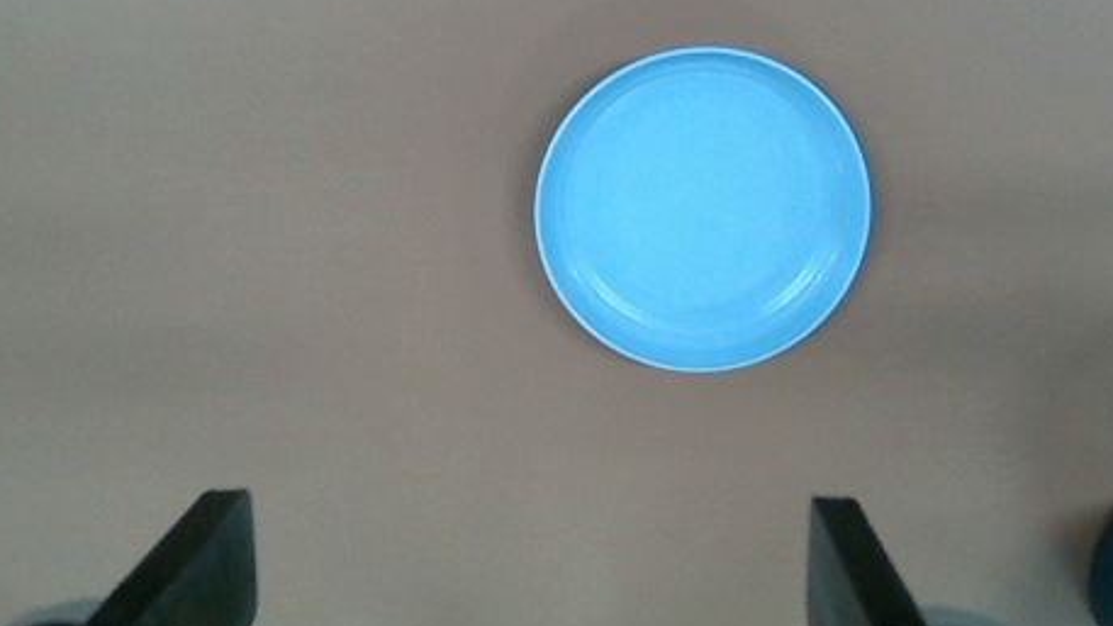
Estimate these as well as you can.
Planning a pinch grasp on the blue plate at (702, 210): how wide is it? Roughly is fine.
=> ~20 centimetres.
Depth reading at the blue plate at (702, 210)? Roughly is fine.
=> ~58 centimetres.
